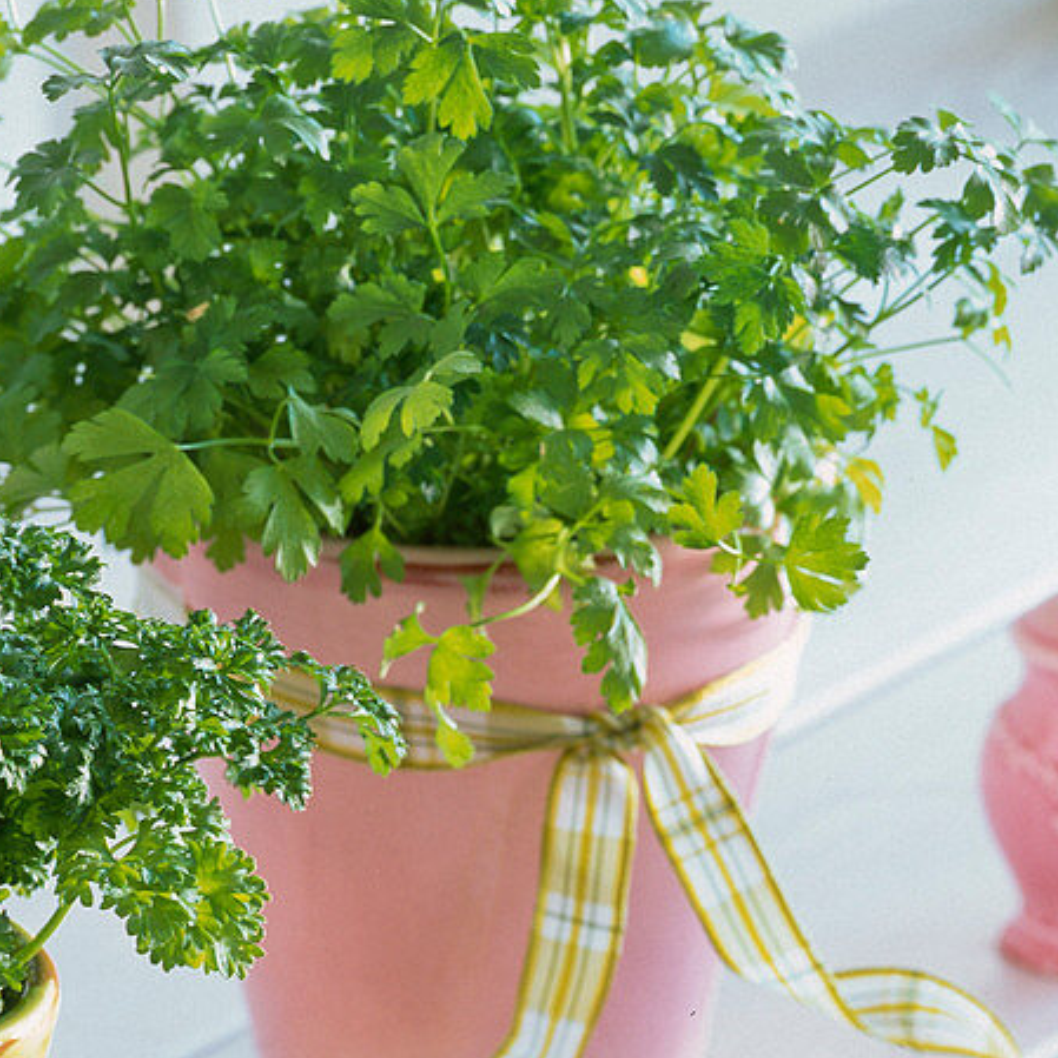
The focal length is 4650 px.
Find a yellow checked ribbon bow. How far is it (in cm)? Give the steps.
Position in the image: (604, 903)
Opposite edges: (326, 741), (1002, 1021)
Size in pixels = √((1002 - 326)² + (1021 - 741)²) = 732 px
Actual size ≈ 16.3 cm
Depth = focal length × actual size / size in pixels = 4650 × 16.3 / 732 = 103.5 cm
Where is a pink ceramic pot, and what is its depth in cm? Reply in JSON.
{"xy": [465, 891], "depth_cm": 104.4}
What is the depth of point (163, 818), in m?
0.872
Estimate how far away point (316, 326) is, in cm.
99.5
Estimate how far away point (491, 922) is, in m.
1.048
